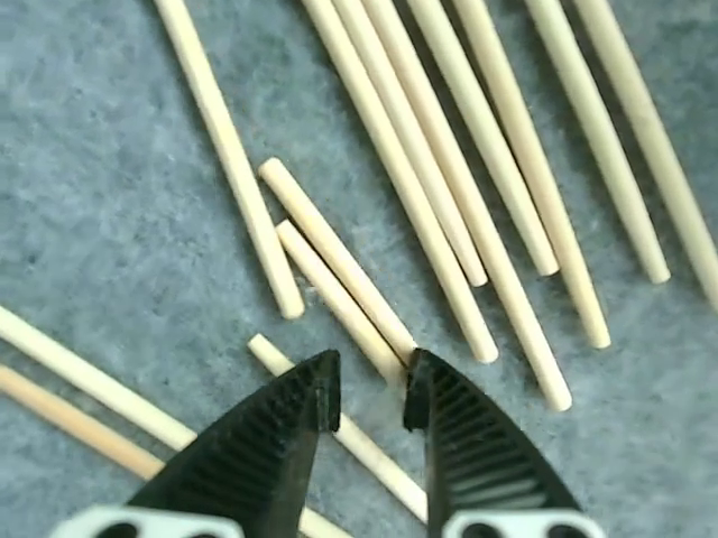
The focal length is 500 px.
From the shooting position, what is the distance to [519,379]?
12.9cm

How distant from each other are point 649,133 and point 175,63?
0.346 ft

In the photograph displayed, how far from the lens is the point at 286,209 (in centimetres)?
11.7

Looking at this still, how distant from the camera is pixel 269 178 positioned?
11.4 cm

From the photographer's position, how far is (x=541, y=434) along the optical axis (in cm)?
13.3

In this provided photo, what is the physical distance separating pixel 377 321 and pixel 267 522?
54 mm

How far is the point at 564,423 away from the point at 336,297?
6.9cm

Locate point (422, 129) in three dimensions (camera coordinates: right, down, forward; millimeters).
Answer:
(11, -32, 114)

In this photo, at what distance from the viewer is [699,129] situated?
0.116 m

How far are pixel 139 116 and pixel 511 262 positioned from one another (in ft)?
0.300

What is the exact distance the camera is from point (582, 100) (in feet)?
0.367

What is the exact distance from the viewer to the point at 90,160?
113 mm

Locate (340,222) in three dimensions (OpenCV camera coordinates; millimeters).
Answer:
(-7, -11, 118)

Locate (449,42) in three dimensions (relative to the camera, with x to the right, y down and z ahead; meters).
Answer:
(0.017, -0.049, 0.109)

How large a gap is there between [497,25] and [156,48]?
0.074 meters

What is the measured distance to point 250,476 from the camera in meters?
0.086

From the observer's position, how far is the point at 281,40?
0.361 feet

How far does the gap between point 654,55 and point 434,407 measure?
0.091 m
